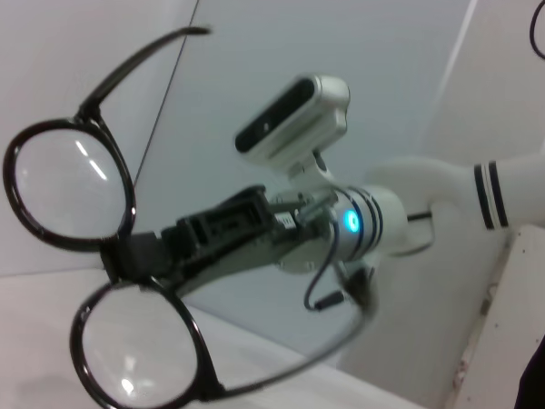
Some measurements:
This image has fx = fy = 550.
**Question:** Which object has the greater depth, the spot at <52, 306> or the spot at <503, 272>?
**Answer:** spot at <503, 272>

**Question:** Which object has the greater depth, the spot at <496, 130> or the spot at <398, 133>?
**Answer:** spot at <496, 130>

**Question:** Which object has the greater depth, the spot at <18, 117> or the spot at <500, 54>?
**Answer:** spot at <500, 54>

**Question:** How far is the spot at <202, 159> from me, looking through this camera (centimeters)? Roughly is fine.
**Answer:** 83

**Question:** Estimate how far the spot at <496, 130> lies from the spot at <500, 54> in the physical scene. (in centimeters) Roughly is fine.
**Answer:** 21

